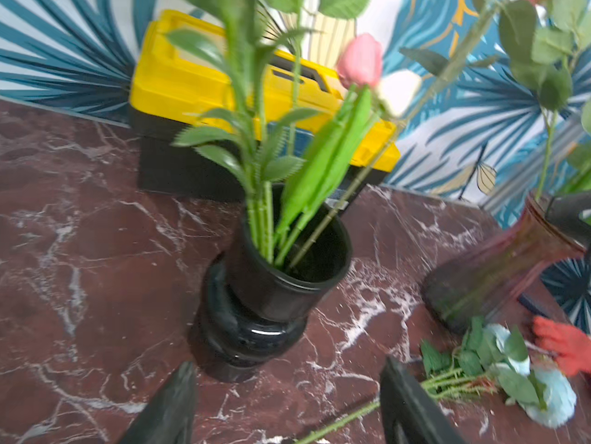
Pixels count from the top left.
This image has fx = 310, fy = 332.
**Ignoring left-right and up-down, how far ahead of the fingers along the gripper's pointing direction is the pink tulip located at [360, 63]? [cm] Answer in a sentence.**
Only counting the approach direction, the pink tulip located at [360, 63] is forward of the fingertip plane by 20.5 cm.

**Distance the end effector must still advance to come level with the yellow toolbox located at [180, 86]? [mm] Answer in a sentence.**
To be level with the yellow toolbox located at [180, 86], the gripper must still advance 275 mm.

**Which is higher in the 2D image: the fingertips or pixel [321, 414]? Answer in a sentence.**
In the 2D image, the fingertips appear higher than pixel [321, 414].

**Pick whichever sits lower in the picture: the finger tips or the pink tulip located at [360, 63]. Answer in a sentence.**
The finger tips are lower in the picture.

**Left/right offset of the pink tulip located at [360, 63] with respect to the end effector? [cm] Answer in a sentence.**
The left/right gap between the gripper fingers and the pink tulip located at [360, 63] measures 5.9 cm to the right.

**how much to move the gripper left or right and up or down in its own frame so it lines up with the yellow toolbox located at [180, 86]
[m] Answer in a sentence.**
In the gripper frame, pointing the fingers straight at the yellow toolbox located at [180, 86] calls for a shift of 0.113 m to the left and 0.036 m up.

